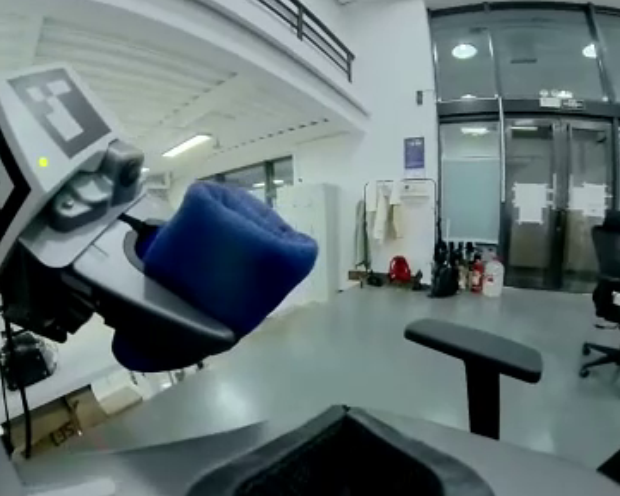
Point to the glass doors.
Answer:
(547, 151)

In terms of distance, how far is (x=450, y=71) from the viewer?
10.093ft

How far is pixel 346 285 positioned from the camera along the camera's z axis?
4118mm

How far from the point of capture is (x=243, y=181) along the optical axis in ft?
18.617

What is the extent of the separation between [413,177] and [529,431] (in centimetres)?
318.8

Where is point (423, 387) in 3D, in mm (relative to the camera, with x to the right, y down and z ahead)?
(685, 855, 1348)

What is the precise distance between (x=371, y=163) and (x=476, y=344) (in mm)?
3672

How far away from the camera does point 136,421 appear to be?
1.197m

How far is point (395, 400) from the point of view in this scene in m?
1.280

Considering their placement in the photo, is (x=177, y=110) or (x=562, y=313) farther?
(x=177, y=110)

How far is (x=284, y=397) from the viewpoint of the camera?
1462mm

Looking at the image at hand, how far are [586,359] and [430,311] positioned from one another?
61.32 inches

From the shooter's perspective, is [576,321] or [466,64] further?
[466,64]

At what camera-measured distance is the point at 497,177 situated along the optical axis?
293.4 cm

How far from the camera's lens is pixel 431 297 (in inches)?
115.44

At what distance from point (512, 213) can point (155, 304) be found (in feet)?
12.909

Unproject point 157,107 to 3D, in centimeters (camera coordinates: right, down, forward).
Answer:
(-191.2, -175.6, 289.4)

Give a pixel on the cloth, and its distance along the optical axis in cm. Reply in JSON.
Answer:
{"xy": [222, 263], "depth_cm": 13.9}

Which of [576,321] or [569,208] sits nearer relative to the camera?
[576,321]
